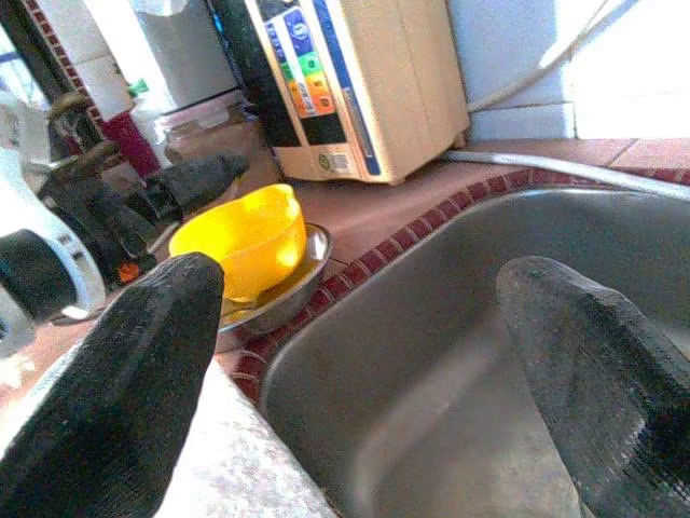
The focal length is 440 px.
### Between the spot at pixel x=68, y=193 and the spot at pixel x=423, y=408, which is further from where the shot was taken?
The spot at pixel x=423, y=408.

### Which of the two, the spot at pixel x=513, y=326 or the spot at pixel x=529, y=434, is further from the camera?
The spot at pixel x=529, y=434.

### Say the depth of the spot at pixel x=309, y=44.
0.404 m.

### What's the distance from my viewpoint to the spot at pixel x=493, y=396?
0.384 m.

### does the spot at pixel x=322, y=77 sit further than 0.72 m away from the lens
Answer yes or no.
No.

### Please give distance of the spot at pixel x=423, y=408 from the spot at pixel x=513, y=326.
0.316 m.

